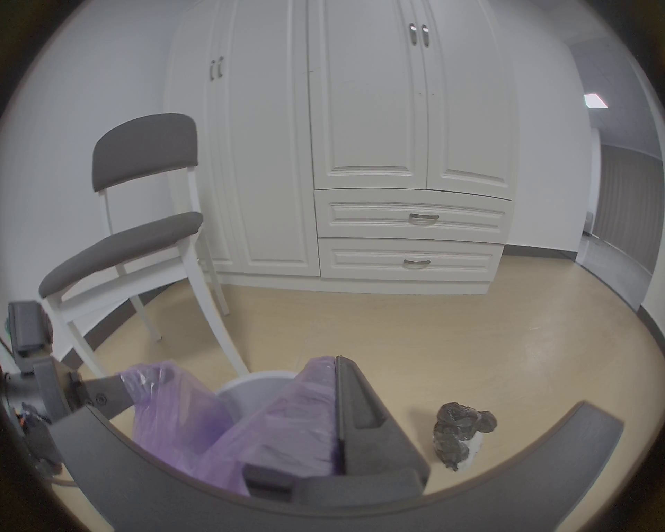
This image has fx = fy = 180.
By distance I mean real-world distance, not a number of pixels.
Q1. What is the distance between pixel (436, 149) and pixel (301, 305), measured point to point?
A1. 30.9 inches

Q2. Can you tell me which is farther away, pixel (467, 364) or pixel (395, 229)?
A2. Pixel (395, 229)

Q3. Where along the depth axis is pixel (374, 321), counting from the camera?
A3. 25.0 inches

